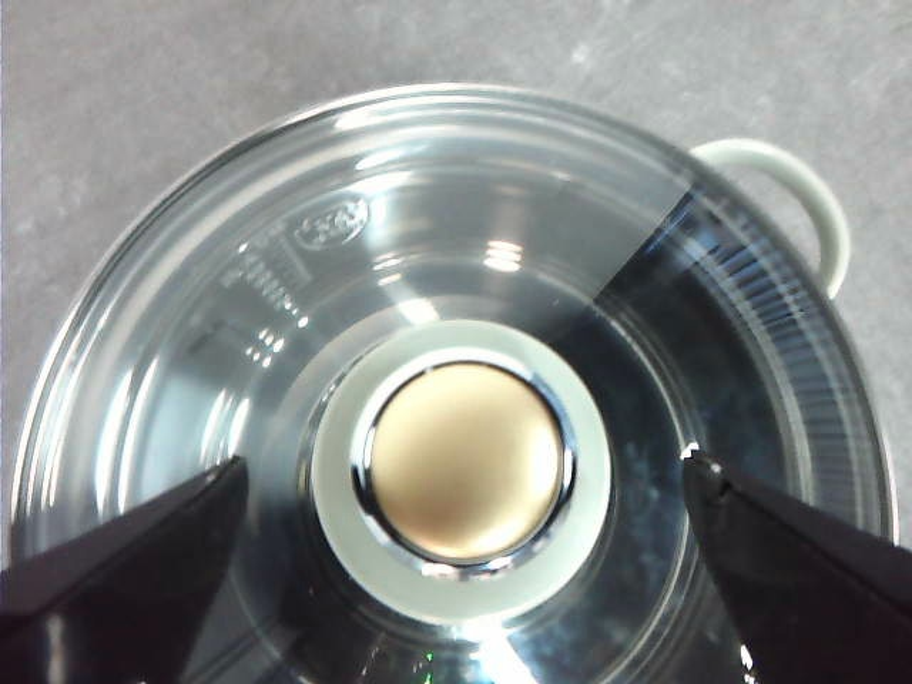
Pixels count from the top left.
[request] Quick check: width of the knob at (463,459)?
(A) 21 mm
(B) 43 mm
[reply] (B) 43 mm
